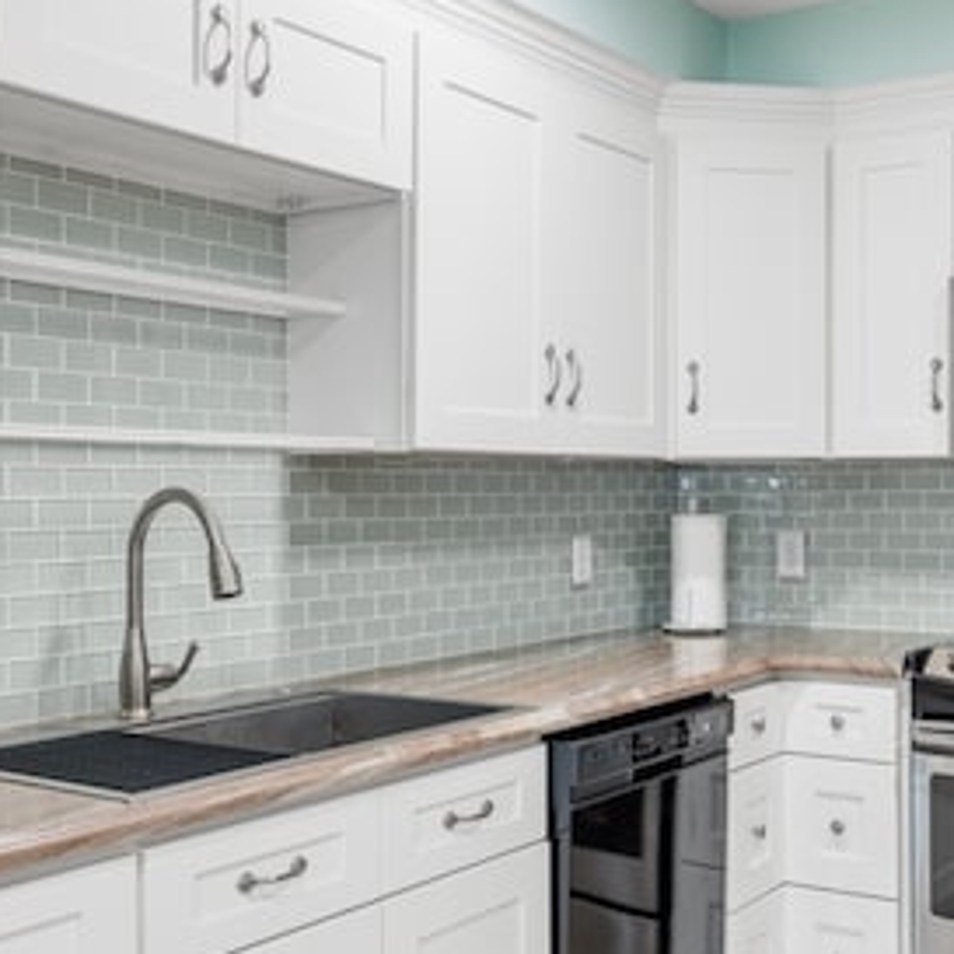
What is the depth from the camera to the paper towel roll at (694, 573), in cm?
368.9
